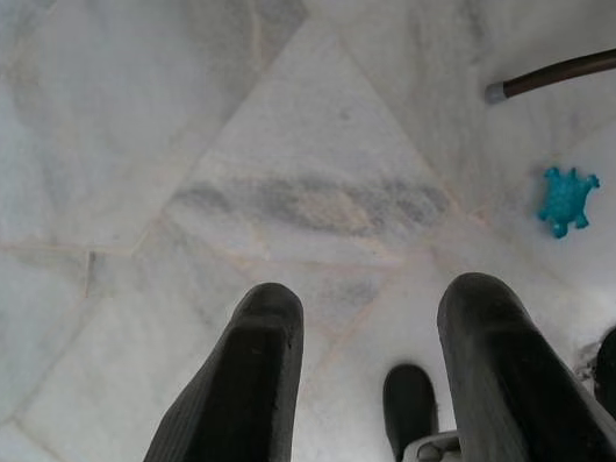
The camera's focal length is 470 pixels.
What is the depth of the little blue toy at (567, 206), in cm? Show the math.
Physical size ≈ 9.0 cm
Endpoints: (563, 236), (574, 167)
Size in pixels = √((574 − 563)² + (236 − 167)²) = 70 px
Depth = focal length × physical size ÷ size in pixels = 470 × 9.0 ÷ 70 = 60.4 cm
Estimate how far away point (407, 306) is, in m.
0.639
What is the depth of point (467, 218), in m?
0.633
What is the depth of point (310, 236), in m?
0.651
